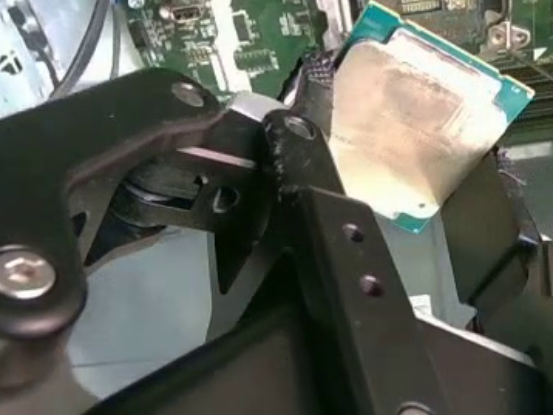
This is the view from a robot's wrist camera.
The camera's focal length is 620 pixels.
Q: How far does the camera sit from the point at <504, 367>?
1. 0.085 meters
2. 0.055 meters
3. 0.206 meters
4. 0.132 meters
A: 1
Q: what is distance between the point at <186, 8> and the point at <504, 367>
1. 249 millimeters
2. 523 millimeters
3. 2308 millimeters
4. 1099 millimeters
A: 1
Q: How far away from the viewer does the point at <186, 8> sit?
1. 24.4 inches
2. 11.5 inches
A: 2
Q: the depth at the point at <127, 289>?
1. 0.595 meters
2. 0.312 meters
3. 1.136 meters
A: 2
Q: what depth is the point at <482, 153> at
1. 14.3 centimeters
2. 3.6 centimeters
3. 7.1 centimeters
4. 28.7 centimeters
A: 1
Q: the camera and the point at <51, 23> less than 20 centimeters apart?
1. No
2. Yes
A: 1
